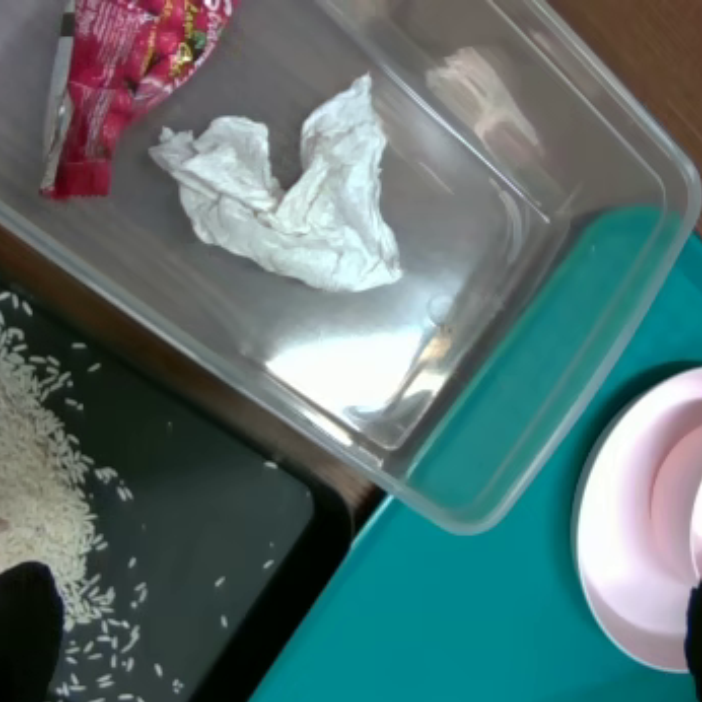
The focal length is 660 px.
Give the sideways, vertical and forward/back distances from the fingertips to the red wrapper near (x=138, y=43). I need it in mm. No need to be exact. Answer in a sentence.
The three-part move needed to put the fingertips on the red wrapper near (x=138, y=43) is 101 mm left, 73 mm up and 238 mm forward.

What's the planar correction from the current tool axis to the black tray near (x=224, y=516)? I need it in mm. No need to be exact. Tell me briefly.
You'd move 77 mm left and 139 mm down.

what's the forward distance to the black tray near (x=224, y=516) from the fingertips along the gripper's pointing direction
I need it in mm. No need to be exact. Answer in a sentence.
The black tray near (x=224, y=516) lies ahead of the gripper tips, along the gripper axis, by 191 mm.

